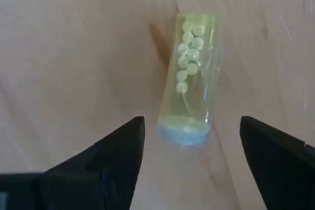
In the camera on the hand, the bottle seen at (189, 77) is how much up or down from the gripper center line in metres? Tell me briefly. A correction of 0.021 m up.
How far laterally do the gripper fingers have to travel to be aligned with the bottle seen at (189, 77) in metres? Tell me briefly. Looks like 0.004 m to the left.
By how much should the gripper move forward to bring its tips level with the bottle seen at (189, 77) in metres? Tell me briefly. 0.011 m forward.
